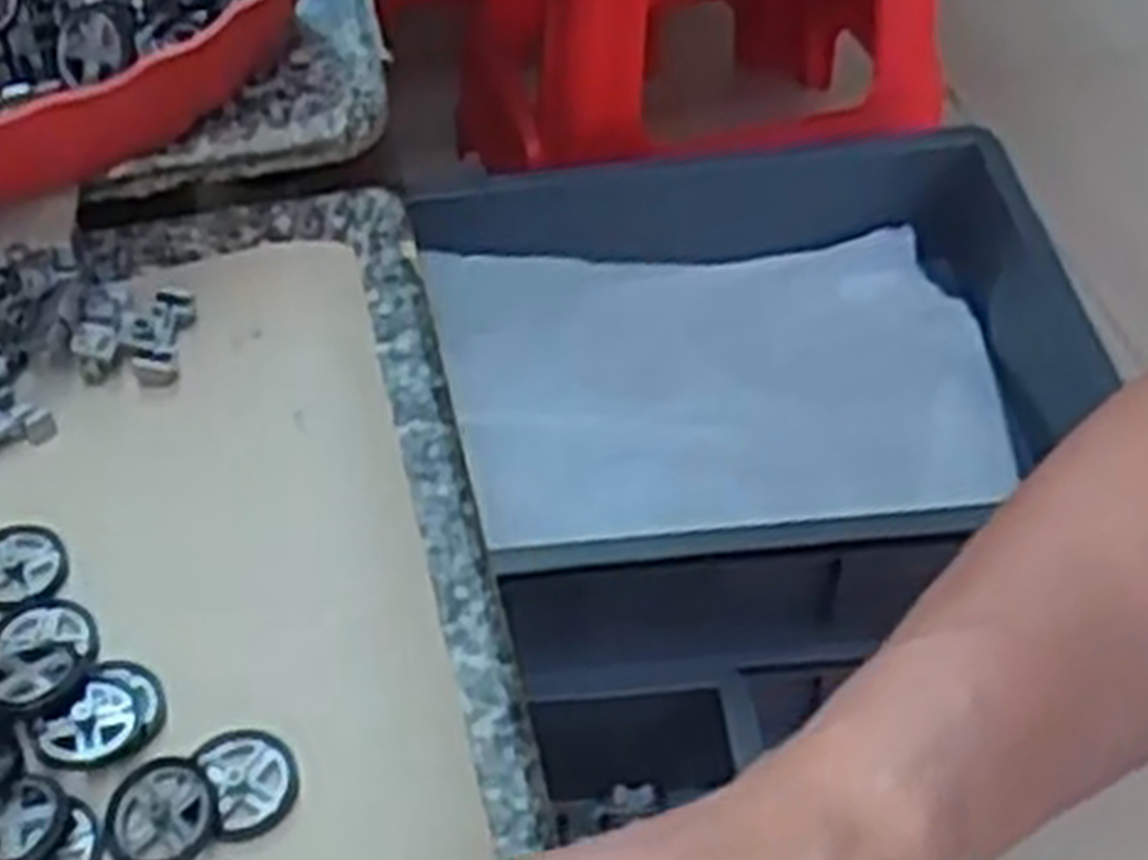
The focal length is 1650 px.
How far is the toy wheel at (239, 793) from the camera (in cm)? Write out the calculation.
Endpoints: (230, 731), (262, 836)
Real size ~ 2.5 cm
Apparent size = sqrt((262 - 230)**2 + (836 - 731)**2) = 110 px
Depth = focal length * real size / apparent size = 1650 * 2.5 / 110 = 37.5 cm
